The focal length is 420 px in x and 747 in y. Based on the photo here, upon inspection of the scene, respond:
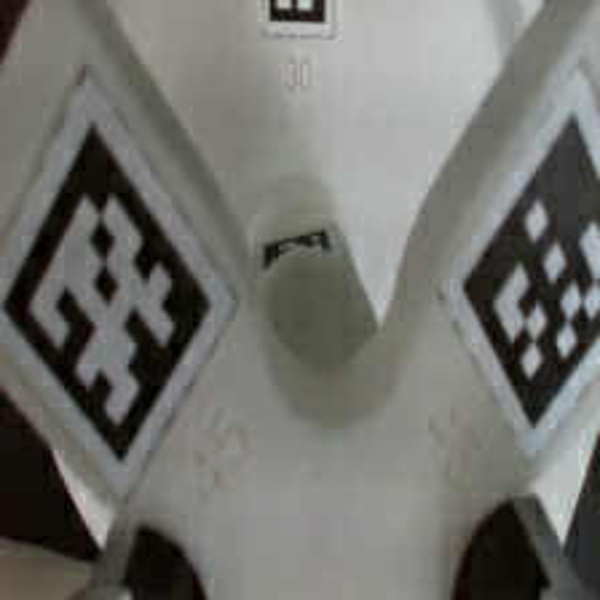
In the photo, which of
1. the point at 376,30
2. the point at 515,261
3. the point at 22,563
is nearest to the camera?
the point at 515,261

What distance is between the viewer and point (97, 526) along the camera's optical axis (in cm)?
17.1

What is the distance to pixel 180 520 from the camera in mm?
67

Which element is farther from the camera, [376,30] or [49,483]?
[49,483]

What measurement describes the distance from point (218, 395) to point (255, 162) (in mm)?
105

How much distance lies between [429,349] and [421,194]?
11.2cm

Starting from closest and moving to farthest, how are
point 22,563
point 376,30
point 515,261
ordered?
point 515,261 < point 376,30 < point 22,563

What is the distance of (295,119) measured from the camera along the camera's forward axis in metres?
0.159

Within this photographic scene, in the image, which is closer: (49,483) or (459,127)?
(459,127)

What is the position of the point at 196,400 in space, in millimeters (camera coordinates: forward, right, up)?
(63, -16, -9)

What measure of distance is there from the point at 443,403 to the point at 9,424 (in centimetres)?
18.5

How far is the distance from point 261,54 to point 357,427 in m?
0.109

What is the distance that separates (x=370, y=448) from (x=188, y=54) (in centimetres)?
11.7

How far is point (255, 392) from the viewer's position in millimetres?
63

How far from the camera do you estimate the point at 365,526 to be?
0.229ft

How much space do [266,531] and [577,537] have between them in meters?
0.204

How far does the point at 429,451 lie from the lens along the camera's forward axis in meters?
0.067

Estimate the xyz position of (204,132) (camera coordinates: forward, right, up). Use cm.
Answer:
(15.7, -3.7, 3.4)

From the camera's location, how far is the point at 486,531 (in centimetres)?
7.1

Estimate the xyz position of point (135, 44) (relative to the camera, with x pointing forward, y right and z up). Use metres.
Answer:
(0.149, -0.059, 0.050)

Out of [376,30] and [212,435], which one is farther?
[376,30]

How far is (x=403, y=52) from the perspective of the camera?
0.157 meters

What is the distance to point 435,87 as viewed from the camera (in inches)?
6.29
